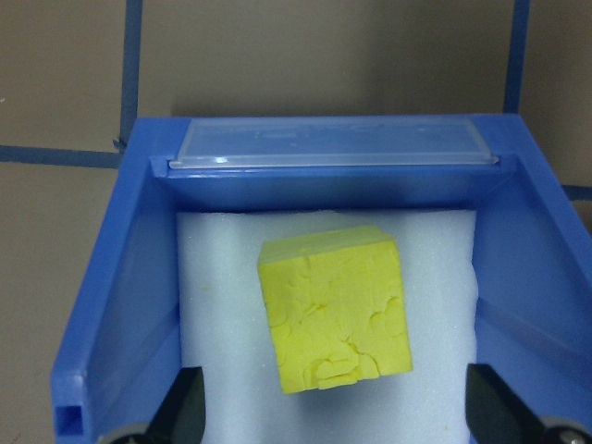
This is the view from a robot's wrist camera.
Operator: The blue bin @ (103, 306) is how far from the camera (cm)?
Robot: 14.8cm
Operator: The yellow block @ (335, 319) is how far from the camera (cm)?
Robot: 18.4cm
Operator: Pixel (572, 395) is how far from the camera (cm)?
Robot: 17.7cm
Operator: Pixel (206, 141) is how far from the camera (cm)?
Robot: 20.6cm
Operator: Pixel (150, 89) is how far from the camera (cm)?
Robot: 25.5cm
